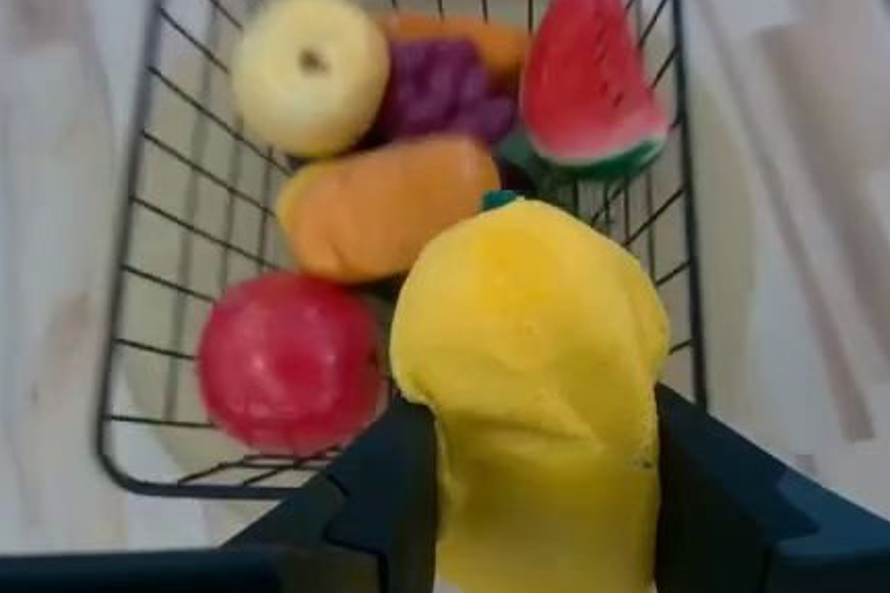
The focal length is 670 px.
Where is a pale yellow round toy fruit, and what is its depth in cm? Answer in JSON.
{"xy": [310, 69], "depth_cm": 30.4}
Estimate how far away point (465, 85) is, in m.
0.34
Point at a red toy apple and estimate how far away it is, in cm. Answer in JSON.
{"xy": [290, 358], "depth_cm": 27.4}
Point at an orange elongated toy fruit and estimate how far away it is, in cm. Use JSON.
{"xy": [387, 205], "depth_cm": 27.3}
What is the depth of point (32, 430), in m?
0.38
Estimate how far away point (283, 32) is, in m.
0.30
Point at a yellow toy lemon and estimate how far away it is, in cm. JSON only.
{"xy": [535, 401], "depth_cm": 8.9}
